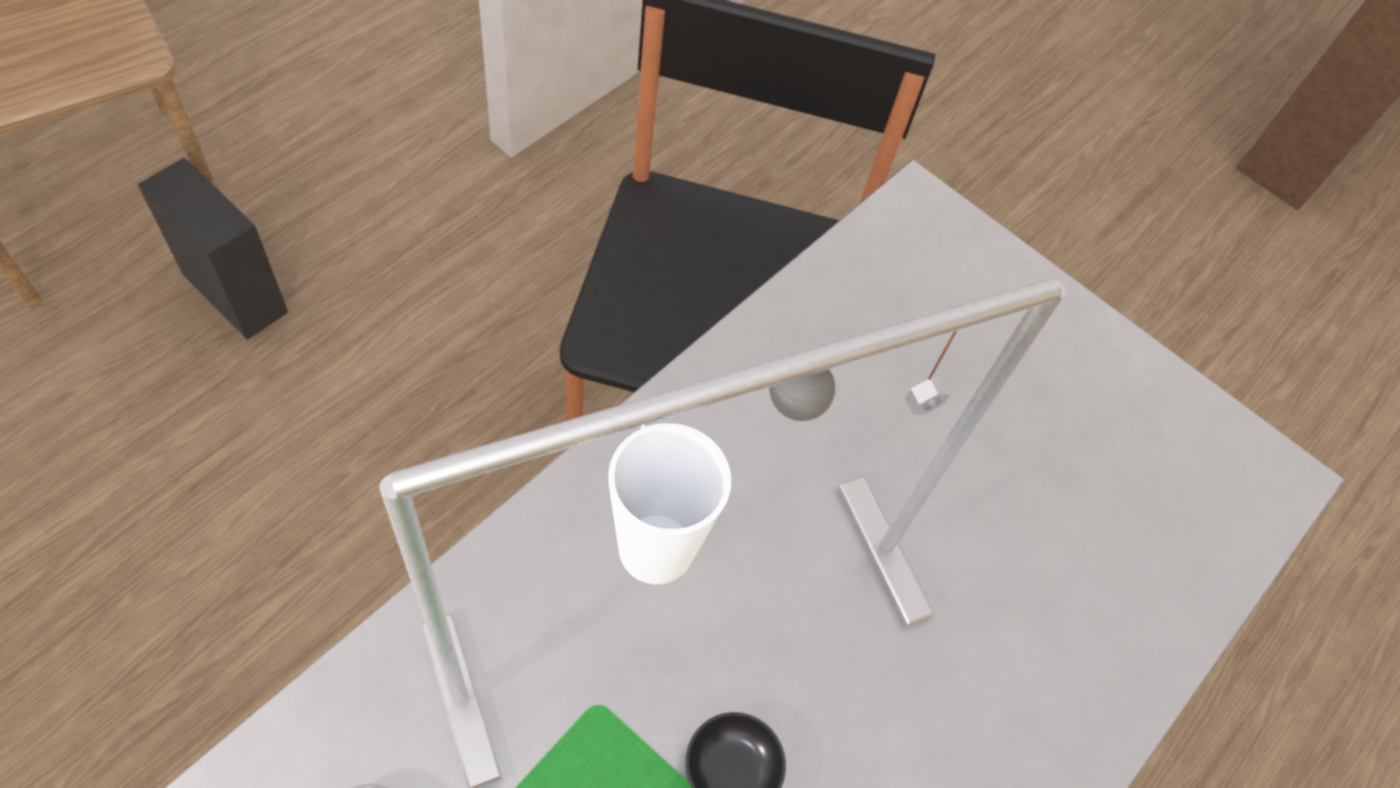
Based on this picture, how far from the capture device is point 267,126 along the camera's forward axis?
8.069 ft

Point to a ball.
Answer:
(804, 396)

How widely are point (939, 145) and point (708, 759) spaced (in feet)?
6.38

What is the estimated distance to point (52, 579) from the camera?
1.92 m

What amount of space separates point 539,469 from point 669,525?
1377 mm

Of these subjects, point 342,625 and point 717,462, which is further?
point 342,625

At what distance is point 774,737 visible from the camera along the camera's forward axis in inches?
39.96

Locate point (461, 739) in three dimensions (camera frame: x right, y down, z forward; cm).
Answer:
(-21.3, 30.8, 99.9)

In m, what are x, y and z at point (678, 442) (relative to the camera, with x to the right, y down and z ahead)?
(-0.013, 0.030, 0.698)

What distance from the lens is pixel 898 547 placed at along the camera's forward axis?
113.6cm

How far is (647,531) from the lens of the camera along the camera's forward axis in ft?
2.15

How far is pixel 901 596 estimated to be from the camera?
111.0cm

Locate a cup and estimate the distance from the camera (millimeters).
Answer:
(667, 497), 753 millimeters

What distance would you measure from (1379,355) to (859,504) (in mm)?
1877

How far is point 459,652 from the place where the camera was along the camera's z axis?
1.04 m

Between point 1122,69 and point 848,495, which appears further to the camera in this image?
point 1122,69

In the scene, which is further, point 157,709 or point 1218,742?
point 1218,742

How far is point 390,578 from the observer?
6.506 ft

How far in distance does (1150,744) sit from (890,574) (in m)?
0.29
